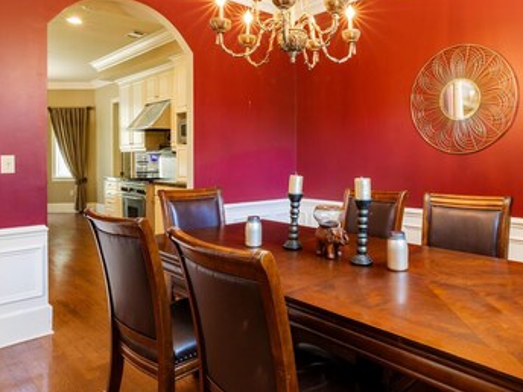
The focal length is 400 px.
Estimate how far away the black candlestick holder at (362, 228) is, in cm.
170.8
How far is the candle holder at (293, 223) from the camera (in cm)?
201.6
